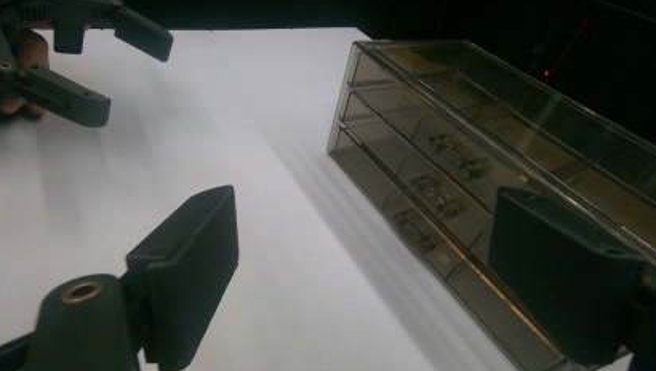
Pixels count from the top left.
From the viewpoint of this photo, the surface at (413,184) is 0.229 meters away.
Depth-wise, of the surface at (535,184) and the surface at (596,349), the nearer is the surface at (596,349).
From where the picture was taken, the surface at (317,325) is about 0.201 meters away.
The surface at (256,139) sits 0.317 meters from the camera.
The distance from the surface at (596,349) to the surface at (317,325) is 0.153 meters.
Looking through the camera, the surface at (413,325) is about 0.213 meters away.
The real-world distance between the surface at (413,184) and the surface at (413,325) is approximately 0.088 meters.
